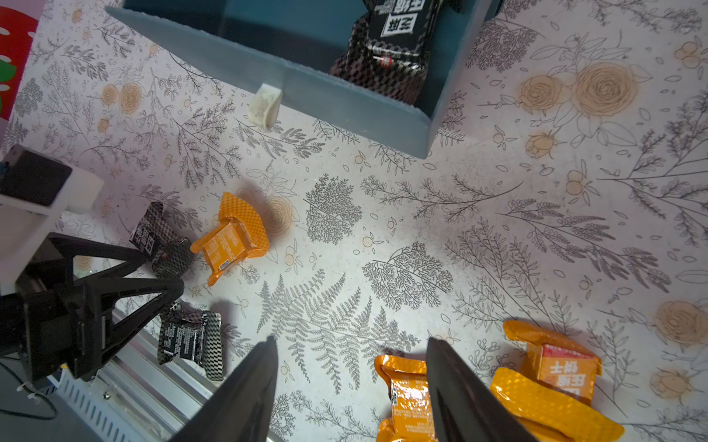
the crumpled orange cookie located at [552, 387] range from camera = 169 millimeters
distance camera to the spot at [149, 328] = 294 millimeters
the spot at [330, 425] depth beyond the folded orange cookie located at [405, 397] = 31 millimeters
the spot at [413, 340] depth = 212 millimeters
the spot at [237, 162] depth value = 274 millimeters
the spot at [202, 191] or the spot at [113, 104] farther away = The spot at [113, 104]
